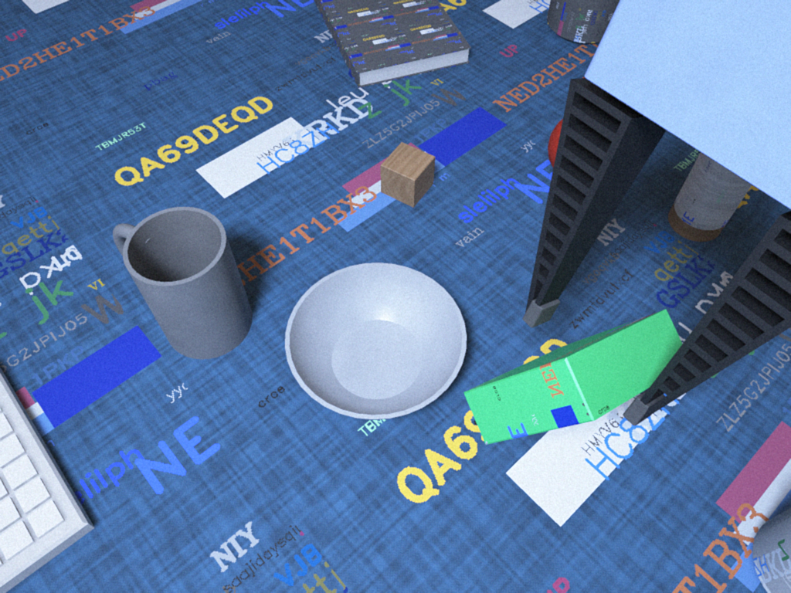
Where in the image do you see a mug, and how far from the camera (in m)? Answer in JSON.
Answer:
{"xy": [195, 302], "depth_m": 0.410}

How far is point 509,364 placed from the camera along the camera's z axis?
1.528 feet

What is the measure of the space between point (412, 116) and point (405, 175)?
0.119 meters

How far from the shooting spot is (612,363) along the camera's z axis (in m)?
0.292

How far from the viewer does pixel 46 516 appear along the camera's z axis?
387mm

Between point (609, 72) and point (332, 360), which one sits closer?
point (609, 72)

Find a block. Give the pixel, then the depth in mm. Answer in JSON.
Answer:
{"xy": [407, 174], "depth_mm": 528}

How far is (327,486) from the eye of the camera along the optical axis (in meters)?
0.415

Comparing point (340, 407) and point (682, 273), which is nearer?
point (340, 407)

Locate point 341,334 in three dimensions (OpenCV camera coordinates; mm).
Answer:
(-40, 28, 475)

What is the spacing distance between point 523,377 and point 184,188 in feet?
1.264

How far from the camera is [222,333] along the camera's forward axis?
450 mm

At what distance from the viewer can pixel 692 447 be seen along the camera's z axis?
431mm

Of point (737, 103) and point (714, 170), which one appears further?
point (714, 170)

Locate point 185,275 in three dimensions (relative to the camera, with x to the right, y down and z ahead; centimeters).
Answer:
(-15.7, -1.6, 47.9)

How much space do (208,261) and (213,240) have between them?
31 millimetres

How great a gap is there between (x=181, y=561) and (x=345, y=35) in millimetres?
519

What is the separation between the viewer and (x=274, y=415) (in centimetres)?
44.3

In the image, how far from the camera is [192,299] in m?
0.407
